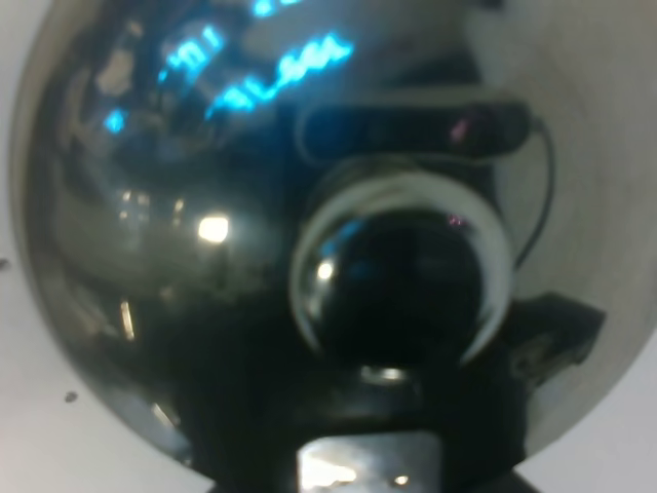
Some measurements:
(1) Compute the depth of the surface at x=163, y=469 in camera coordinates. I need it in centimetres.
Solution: 31.5
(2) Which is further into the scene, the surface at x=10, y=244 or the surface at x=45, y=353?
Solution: surface at x=45, y=353
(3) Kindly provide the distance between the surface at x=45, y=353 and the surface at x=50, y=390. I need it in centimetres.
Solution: 2.2
